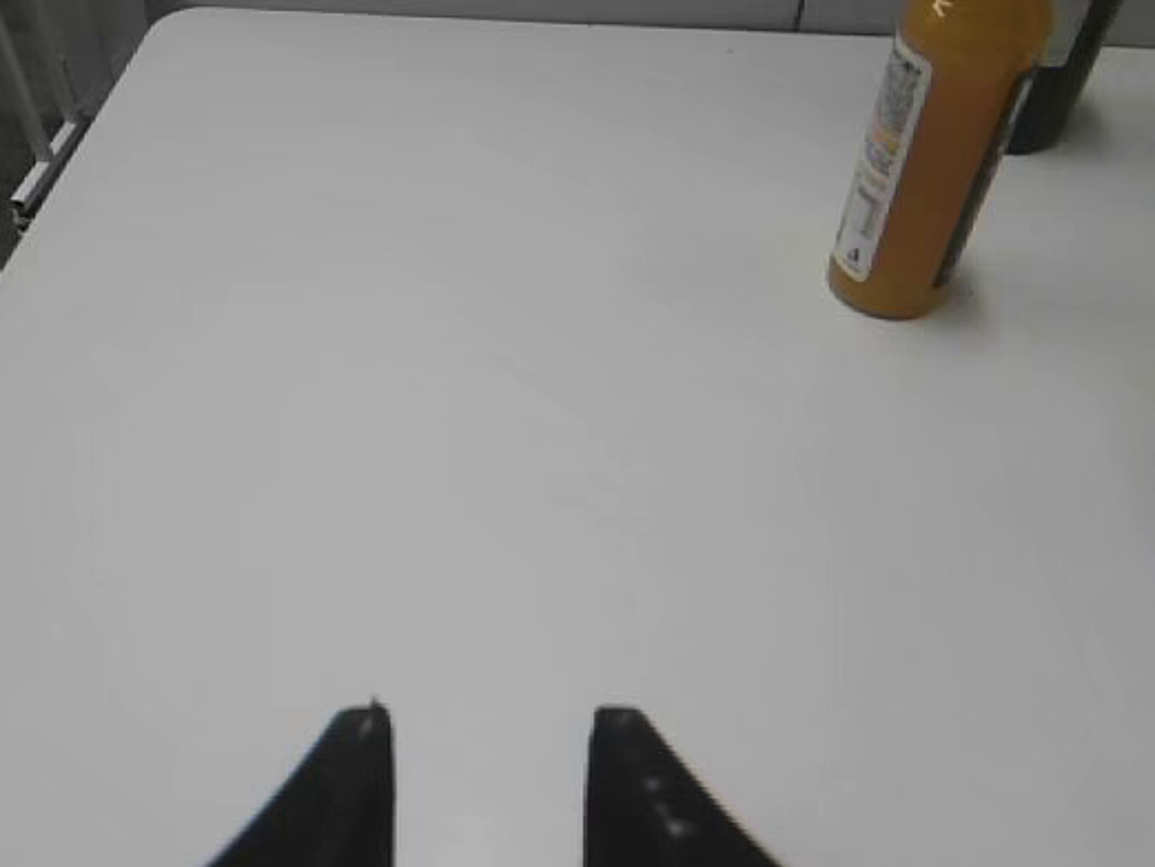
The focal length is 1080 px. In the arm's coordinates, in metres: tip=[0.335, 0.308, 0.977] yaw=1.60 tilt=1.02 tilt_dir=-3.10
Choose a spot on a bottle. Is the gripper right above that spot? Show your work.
Bottle: at (963, 60)
Going straight down, the gripper lands: below the picture
Offset right in the picture ≈ 0.177 m
Offset up in the picture ≈ 0.331 m
Picture right, in the arm's axes = (cos(yaw), sin(yaw)) = (cos(1.60), sin(1.60)) = (-0.029, 1.000)
Picture up, in the arm's axes = (-sin(yaw), cos(yaw)) = (-1.000, -0.029)
Move = offset right × picture right + offset up × picture up = 0.177 × (-0.029, 1.000) + 0.331 × (-1.000, -0.029) = (-0.336, 0.167) m
New position = tip + move = (0.335, 0.308) + (-0.336, 0.167) = (-0.001, 0.475) m
Distance to move = √((-0.336)² + 0.167²) = 0.375 m
Lined up (within 0.02 m)? 0.375 ≥ 0.02, so no
